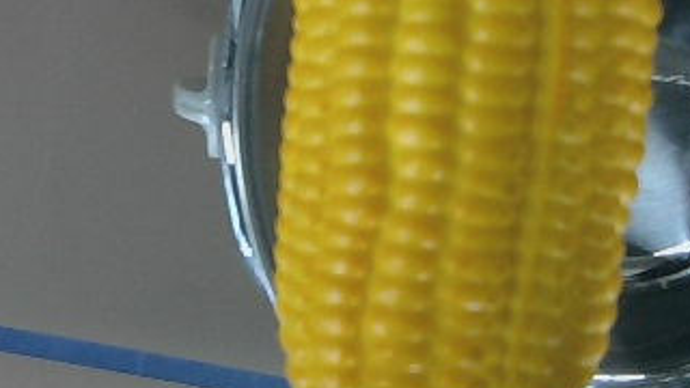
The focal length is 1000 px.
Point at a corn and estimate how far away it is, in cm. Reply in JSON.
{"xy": [477, 3], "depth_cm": 12.9}
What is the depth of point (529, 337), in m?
0.131
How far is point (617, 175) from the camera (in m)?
0.134
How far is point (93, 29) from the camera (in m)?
0.395
